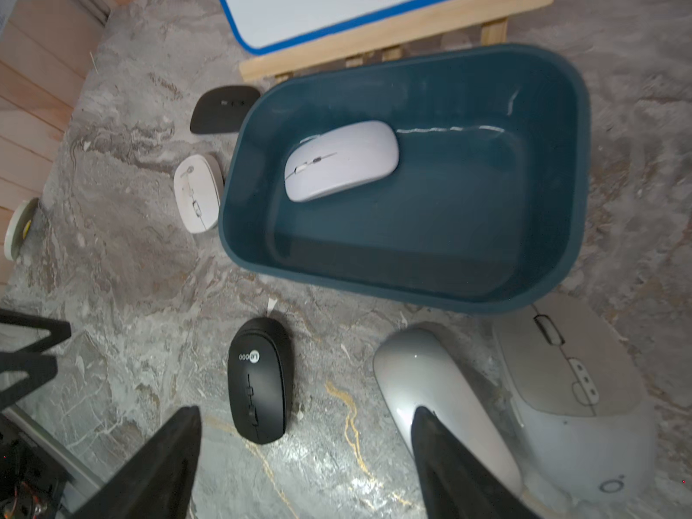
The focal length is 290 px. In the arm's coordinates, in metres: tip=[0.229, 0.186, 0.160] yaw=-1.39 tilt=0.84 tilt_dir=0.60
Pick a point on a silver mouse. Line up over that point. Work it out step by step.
Silver mouse: pixel (424, 373)
Where the gripper would land: (385, 380)
Error right in the picture ≈ 0.028 m
Error up in the picture ≈ 0.006 m
Picture right, in the arm's axes = (cos(yaw), sin(yaw)) = (cos(-1.39), sin(-1.39)) = (0.180, -0.984)
Picture up, in the arm's axes = (-sin(yaw), cos(yaw)) = (0.984, 0.180)
Move = error right × picture right + error up × picture up = 0.028 × (0.180, -0.984) + 0.006 × (0.984, 0.180) = (0.011, -0.026) m
Goal = tip + move = (0.229, 0.186) + (0.011, -0.026) = (0.240, 0.160) m
Distance to move = √(0.011² + (-0.026)²) = 0.028 m
Lined up before moving (within 0.02 m)? 0.028 ≥ 0.02, so no
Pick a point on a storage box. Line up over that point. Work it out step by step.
Storage box: pixel (379, 287)
Where the gripper would land: (385, 380)
Error right in the picture ≈ 0.008 m, ignoring height (the point only appears left of the landing spot because of the viewpoint)
Error up in the picture ≈ 0.056 m
Picture right, in the arm's axes = (cos(yaw), sin(yaw)) = (cos(-1.39), sin(-1.39)) = (0.180, -0.984)
Picture up, in the arm's axes = (-sin(yaw), cos(yaw)) = (0.984, 0.180)
Move = error right × picture right + error up × picture up = 0.008 × (0.180, -0.984) + 0.056 × (0.984, 0.180) = (0.057, 0.002) m
Goal = tip + move = (0.229, 0.186) + (0.057, 0.002) = (0.286, 0.188) m
Distance to move = √(0.057² + 0.002²) = 0.057 m
Lined up before moving (within 0.02 m)? 0.057 ≥ 0.02, so no
